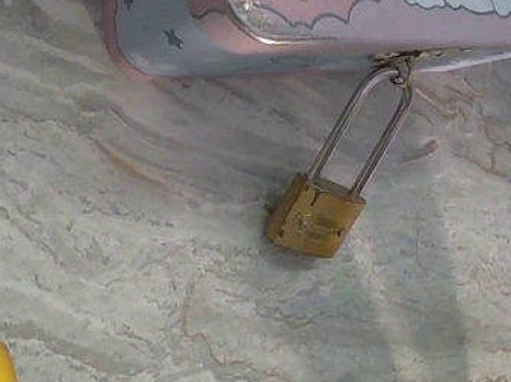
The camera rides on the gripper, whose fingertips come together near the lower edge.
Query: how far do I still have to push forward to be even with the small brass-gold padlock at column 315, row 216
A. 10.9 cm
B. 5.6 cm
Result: A
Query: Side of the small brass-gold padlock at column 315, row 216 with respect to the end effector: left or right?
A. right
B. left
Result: A
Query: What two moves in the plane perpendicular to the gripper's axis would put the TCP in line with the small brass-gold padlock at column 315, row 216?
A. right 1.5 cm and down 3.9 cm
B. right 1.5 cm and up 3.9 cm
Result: A
